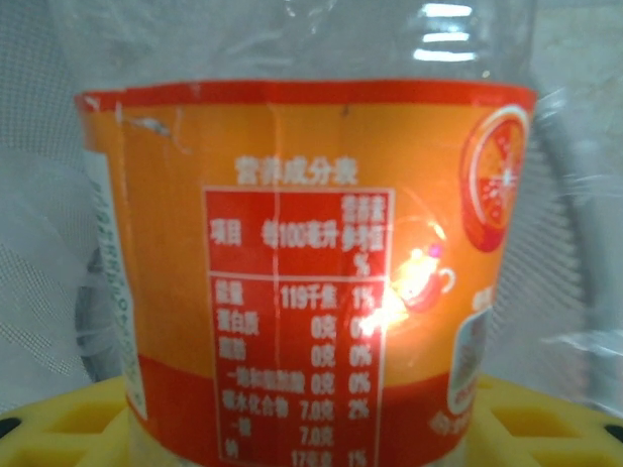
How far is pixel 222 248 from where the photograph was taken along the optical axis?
0.054 m

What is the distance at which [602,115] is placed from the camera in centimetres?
49.2

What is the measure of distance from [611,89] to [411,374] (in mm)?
611

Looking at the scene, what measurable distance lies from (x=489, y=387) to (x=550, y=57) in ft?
1.819

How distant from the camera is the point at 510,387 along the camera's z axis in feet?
0.252

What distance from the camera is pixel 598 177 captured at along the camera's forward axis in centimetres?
47.1

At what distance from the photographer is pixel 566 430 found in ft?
0.207

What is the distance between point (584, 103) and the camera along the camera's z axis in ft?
1.609

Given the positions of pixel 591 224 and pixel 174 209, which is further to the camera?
pixel 591 224

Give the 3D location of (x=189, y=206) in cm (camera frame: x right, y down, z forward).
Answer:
(-1.7, -0.4, 5.4)

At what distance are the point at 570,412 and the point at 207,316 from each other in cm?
6.3

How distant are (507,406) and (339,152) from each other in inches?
2.17

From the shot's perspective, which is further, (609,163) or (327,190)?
(609,163)

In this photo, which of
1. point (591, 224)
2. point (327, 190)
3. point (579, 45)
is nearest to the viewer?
point (327, 190)

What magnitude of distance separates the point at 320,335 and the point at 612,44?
0.661m

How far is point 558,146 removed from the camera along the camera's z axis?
46.9 centimetres

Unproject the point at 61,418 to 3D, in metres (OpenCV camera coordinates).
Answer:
(-0.041, 0.030, 0.064)

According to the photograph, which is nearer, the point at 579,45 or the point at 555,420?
the point at 555,420

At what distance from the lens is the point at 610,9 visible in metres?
0.530

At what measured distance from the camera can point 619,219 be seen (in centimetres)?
46.1

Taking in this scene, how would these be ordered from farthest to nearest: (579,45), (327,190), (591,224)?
(579,45)
(591,224)
(327,190)

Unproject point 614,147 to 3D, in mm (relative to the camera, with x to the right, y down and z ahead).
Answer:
(371, -105, 485)

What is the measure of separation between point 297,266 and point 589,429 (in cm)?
5.4
